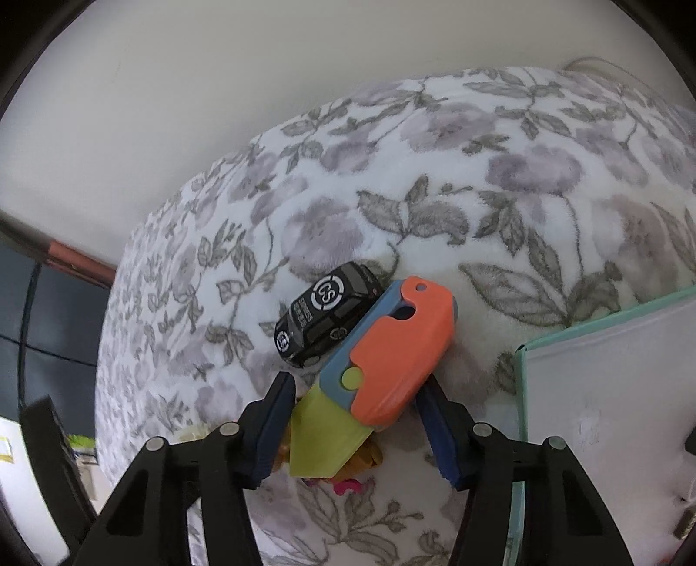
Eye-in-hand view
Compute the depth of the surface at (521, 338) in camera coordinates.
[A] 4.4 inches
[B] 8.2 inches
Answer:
A
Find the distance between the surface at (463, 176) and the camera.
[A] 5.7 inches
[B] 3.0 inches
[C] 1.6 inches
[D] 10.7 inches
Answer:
A
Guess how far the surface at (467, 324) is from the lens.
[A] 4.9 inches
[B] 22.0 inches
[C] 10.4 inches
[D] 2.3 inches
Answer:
A
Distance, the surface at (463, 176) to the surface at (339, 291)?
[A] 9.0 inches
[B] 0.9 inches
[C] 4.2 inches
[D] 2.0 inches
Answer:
C
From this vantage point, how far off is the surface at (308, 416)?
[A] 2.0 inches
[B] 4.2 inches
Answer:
B
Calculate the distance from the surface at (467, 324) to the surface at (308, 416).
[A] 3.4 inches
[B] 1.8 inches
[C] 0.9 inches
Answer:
A
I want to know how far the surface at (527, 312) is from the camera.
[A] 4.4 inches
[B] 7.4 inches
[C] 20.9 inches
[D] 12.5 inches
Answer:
A
